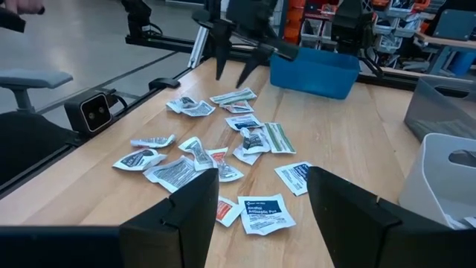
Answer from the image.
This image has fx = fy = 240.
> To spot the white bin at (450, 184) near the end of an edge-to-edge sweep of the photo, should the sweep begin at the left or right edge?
left
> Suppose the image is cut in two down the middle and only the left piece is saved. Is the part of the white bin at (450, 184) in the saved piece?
no
